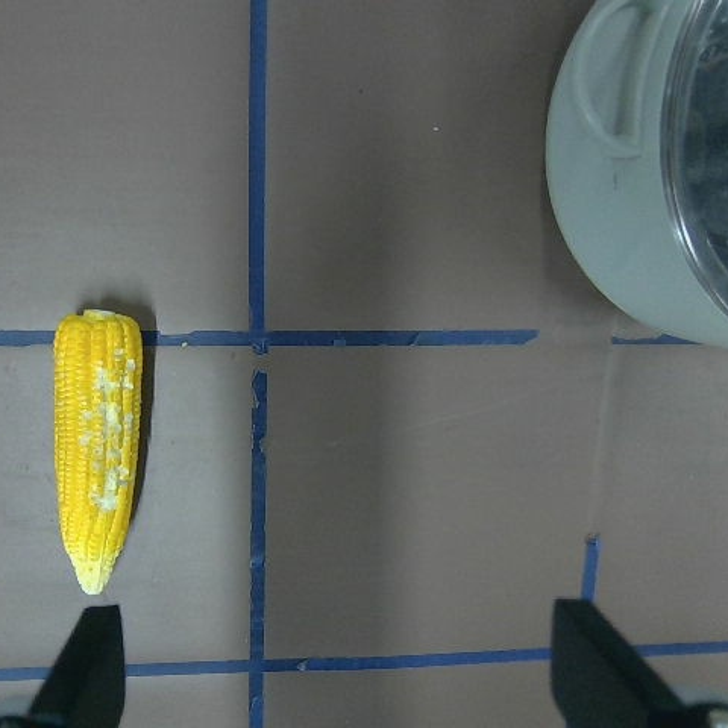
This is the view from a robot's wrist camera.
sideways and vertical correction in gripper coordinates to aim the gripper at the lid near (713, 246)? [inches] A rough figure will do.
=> Right 8 in, then up 4 in
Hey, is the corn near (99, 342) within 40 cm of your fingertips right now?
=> Yes
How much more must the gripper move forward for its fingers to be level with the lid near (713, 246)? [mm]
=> 199 mm
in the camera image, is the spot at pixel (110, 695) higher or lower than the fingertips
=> Lower
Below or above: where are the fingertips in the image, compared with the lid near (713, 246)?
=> Below
